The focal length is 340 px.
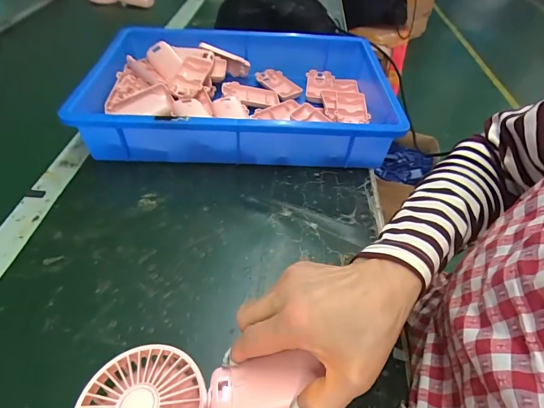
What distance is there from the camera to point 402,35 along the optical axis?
1.642 m

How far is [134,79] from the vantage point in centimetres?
52.7

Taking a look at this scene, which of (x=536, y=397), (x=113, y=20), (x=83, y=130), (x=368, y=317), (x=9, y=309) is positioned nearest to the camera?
(x=536, y=397)

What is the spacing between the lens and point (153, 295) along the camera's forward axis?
0.338 m

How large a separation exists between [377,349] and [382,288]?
0.037 m

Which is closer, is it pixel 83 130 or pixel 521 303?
pixel 521 303

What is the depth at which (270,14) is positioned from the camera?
0.823 meters

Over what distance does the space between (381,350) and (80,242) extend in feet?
1.072

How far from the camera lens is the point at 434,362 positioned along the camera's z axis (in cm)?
25.1

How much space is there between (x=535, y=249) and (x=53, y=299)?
38.5cm

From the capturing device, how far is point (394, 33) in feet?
5.304

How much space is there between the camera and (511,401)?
0.528 ft

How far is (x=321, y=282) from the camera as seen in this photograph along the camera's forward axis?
0.229 metres

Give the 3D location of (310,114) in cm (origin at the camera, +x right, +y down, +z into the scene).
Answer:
(5.8, -13.3, 50.7)

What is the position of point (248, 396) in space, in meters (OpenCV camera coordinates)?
(-0.016, 0.132, 0.233)

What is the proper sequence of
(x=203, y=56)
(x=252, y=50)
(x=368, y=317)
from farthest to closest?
(x=252, y=50) > (x=203, y=56) > (x=368, y=317)

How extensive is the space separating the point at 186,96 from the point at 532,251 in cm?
45.3

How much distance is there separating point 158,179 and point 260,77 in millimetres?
302

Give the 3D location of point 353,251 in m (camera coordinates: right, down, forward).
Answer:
(0.092, 0.054, 0.387)

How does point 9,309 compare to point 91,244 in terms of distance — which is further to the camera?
point 91,244

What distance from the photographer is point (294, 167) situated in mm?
480

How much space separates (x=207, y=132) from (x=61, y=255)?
0.212 m

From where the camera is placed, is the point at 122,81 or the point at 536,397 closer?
the point at 536,397
